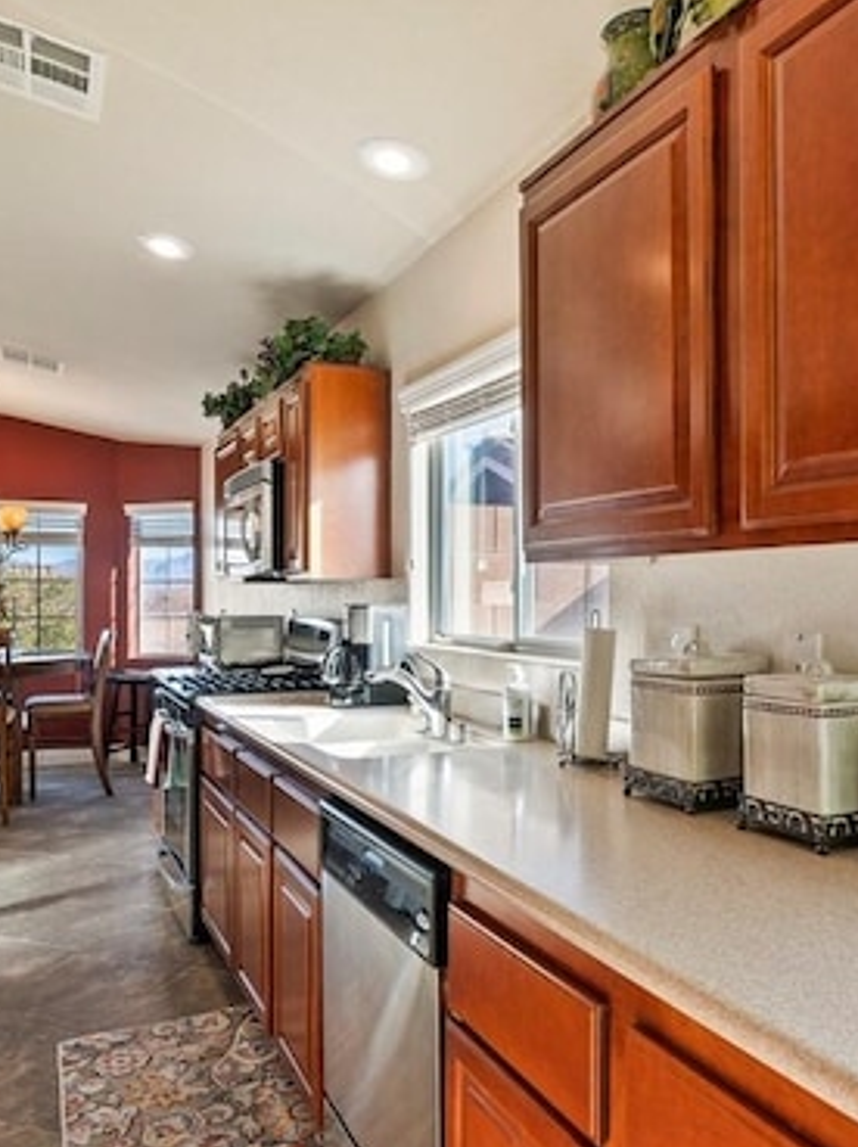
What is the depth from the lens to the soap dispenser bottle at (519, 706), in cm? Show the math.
Edges: (521, 665), (521, 740)
True span across the view ~ 19.8 cm
Span in pixels = 740 - 665 = 75 px
Focal length ~ 910 px
Distance = focal length * true span / span in pixels = 910 * 19.8 / 75 = 240.2 cm
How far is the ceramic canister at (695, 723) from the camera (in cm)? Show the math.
Edges: (695, 654), (695, 812)
True span across the view ~ 27.7 cm
Span in pixels = 812 - 654 = 158 px
Distance = focal length * true span / span in pixels = 910 * 27.7 / 158 = 159.5 cm
